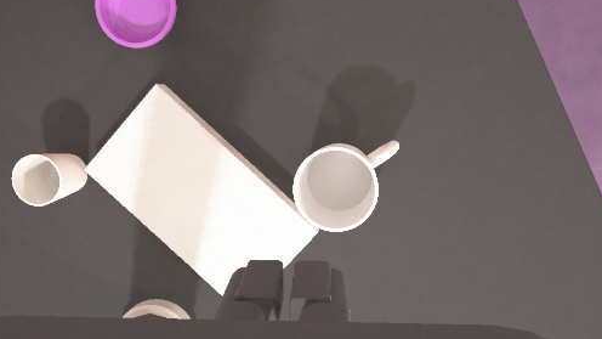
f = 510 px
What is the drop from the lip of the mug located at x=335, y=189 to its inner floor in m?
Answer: roughly 0.076 m
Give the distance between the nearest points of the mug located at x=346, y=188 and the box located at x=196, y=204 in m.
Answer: roughly 0.015 m
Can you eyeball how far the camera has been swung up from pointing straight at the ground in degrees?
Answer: roughly 10°
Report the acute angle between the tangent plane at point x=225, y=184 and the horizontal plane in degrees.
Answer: roughly 0°
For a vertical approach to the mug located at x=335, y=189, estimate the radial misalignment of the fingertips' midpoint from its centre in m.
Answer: roughly 0.028 m
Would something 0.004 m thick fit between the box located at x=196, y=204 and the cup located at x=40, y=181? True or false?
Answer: true
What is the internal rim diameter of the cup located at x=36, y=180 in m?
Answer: roughly 0.050 m
